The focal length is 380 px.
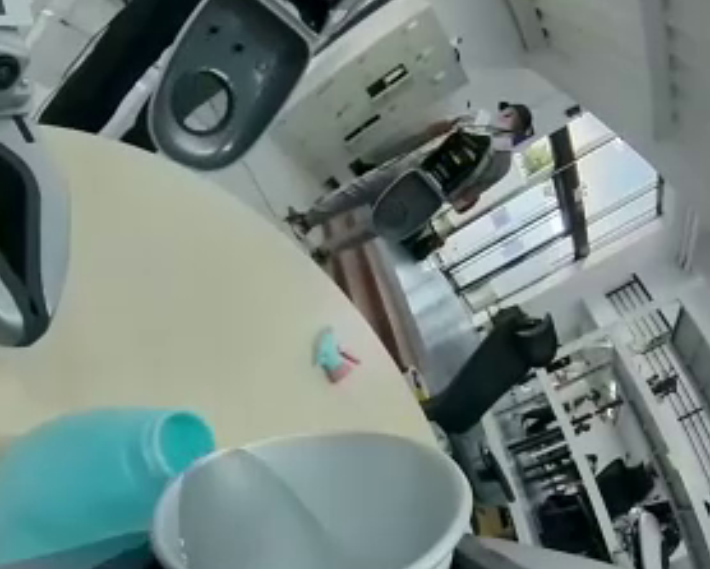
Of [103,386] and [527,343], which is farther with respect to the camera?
[527,343]

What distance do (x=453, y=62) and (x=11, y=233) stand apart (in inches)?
161.56

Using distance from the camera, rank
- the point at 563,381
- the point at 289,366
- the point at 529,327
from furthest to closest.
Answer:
1. the point at 563,381
2. the point at 529,327
3. the point at 289,366

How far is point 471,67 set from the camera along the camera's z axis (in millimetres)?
4116

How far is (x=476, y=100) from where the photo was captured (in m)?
4.404

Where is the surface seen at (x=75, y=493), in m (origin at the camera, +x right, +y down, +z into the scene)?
(-0.098, 0.071, 0.101)

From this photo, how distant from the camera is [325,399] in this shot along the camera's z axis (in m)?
0.451

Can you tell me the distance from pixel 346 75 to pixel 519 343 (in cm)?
303.4

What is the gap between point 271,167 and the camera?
338.8 centimetres

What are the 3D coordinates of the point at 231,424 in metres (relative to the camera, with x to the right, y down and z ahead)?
(-0.102, 0.115, 0.294)

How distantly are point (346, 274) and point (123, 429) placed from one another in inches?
119.92

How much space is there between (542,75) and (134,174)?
4.815 metres

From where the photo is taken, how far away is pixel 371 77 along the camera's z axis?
350.2 cm

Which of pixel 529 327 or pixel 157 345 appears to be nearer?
pixel 157 345

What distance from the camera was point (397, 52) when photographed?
3.357m

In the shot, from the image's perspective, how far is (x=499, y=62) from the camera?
4.120 metres

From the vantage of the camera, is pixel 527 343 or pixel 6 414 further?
pixel 527 343

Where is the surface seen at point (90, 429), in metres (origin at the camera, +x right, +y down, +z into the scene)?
(-0.091, 0.048, 0.108)

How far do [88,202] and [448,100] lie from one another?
4.674m

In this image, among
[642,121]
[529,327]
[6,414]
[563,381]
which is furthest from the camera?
[642,121]

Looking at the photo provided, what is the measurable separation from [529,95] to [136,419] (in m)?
5.417

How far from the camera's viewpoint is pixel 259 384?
1.173 feet

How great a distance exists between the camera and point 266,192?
302.8 cm
